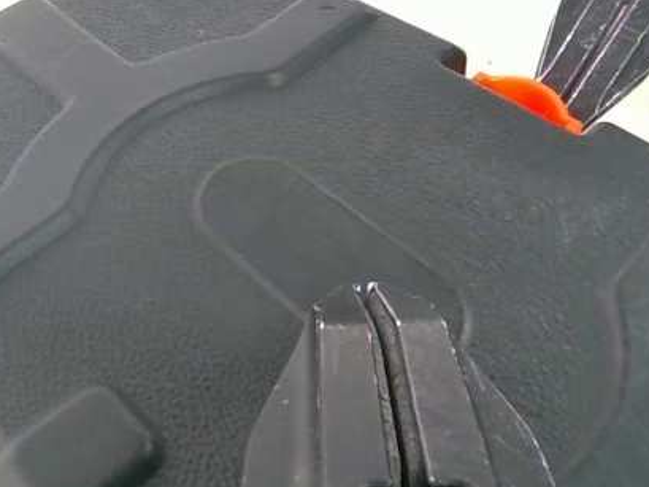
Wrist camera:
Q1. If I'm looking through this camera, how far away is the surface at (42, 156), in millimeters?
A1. 135 millimeters.

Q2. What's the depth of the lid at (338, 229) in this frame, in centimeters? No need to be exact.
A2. 12 centimeters.

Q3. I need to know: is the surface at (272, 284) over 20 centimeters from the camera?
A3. Nope.

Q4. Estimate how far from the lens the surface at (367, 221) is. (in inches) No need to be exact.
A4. 5 inches.

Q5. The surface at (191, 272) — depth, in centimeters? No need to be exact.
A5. 12 centimeters.

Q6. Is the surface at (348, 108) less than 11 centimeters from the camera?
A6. Nope.

